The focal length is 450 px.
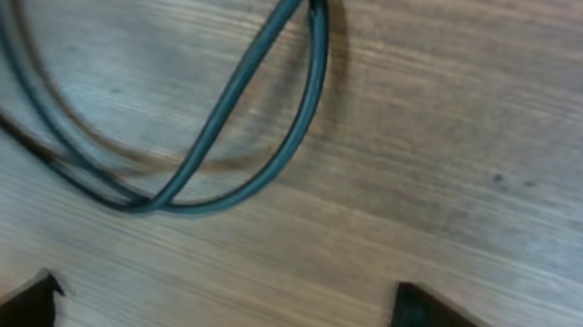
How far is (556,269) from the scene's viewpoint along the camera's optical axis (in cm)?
17.0

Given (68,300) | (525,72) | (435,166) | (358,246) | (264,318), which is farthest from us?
(68,300)

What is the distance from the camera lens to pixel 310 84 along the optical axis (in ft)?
0.488

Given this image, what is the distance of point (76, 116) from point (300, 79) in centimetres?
10.4

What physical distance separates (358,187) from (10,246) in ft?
0.714

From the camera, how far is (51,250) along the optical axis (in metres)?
0.245

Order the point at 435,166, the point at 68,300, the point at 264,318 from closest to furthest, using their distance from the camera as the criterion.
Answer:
the point at 435,166, the point at 264,318, the point at 68,300

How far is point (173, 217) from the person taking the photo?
205mm

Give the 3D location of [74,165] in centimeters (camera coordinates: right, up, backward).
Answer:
(-10.4, -0.1, -20.3)

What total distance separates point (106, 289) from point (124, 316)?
0.022 m

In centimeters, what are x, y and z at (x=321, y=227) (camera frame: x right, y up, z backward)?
(1.1, -2.6, -18.6)

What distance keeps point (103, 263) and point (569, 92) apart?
0.221m

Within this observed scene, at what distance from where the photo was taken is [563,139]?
0.475 feet

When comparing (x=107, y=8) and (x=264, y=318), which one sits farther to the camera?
(x=264, y=318)

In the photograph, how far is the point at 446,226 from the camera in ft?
0.561

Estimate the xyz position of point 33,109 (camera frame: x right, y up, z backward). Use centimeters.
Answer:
(-11.9, 2.5, -19.0)

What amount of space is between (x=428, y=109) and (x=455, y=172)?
0.025 m

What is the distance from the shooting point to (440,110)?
14.8cm

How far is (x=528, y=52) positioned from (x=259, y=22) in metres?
0.079

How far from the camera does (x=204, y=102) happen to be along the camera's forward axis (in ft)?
0.549

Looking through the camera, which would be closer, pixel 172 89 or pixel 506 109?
pixel 506 109

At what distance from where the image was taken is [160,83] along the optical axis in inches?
6.57

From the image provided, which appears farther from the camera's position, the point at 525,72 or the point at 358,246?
the point at 358,246
